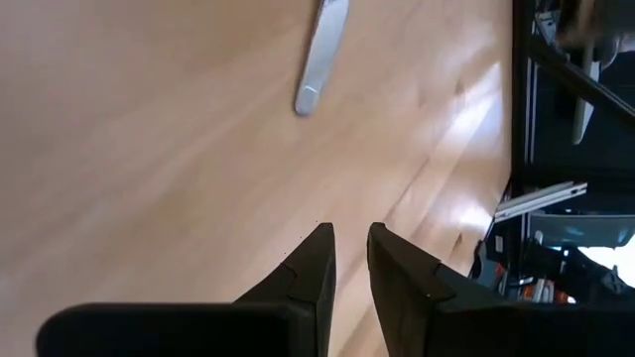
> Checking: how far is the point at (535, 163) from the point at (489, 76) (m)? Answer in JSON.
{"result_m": 0.244}
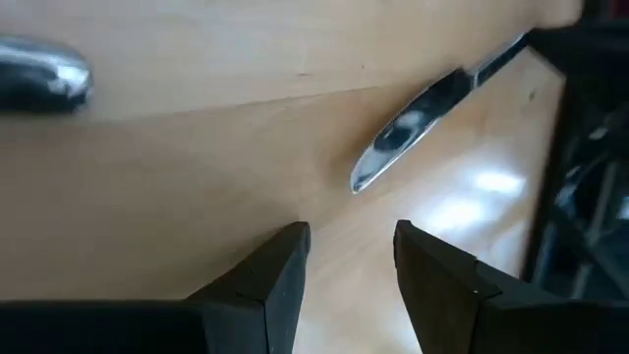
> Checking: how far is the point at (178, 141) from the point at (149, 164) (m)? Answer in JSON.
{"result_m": 0.008}
